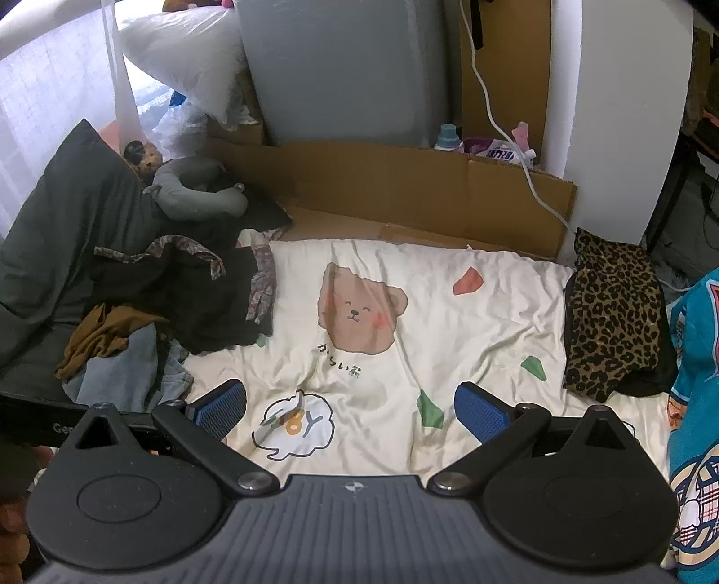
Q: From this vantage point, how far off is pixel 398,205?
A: Roughly 32 inches.
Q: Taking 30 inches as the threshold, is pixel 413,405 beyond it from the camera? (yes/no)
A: No.
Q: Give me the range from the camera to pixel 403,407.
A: Roughly 21 inches.
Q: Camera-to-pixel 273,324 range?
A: Roughly 27 inches.
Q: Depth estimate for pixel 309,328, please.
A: Roughly 26 inches.
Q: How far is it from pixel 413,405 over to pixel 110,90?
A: Roughly 43 inches.
